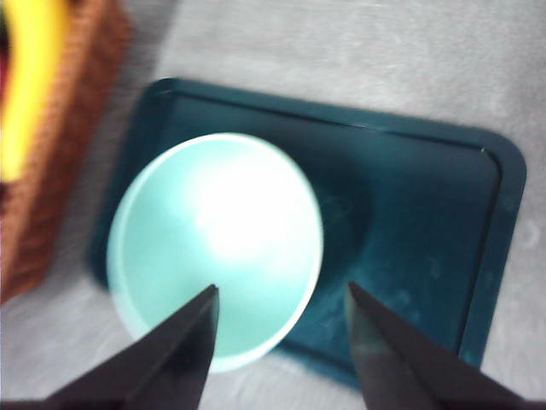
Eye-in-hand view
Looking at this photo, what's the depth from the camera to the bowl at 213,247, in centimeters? 26.1 cm, roughly.
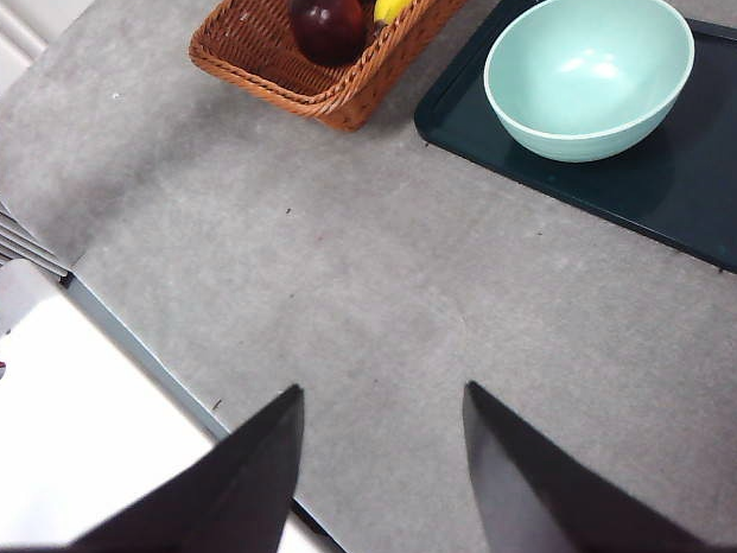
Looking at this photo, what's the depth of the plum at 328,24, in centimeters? 43.5 cm, roughly.
